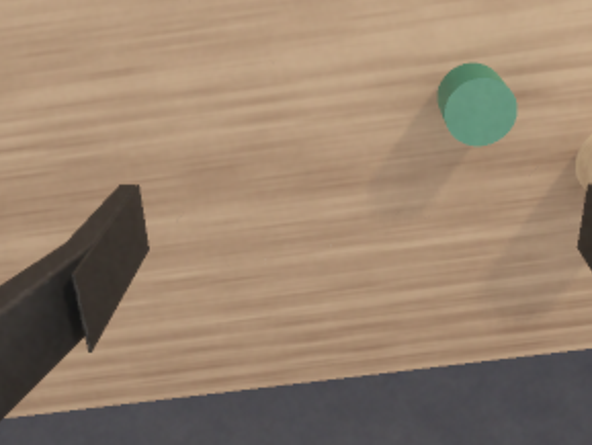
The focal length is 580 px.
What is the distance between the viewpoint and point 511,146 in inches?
10.50

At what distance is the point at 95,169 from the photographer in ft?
0.957

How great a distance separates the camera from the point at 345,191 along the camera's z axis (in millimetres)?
287

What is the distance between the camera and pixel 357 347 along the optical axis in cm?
33.7

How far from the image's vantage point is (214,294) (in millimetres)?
325

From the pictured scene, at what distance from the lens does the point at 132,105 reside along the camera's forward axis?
0.895ft

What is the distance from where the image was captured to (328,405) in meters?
0.653

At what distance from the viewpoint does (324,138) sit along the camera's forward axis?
27.3 centimetres

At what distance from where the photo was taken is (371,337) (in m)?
0.332
